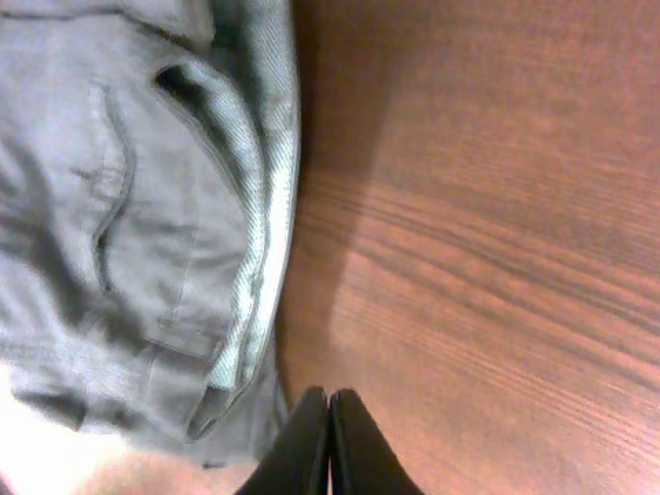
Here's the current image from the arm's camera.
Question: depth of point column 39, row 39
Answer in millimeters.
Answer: That's 255 millimeters.

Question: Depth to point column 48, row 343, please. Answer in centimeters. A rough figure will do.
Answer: 26 centimeters from the camera.

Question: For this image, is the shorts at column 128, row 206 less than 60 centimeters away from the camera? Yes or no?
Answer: Yes.

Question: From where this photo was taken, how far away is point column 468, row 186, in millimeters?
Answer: 191 millimeters.

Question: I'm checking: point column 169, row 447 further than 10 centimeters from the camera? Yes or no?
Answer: Yes.

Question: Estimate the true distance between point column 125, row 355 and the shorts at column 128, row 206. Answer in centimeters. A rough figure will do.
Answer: roughly 8 centimeters

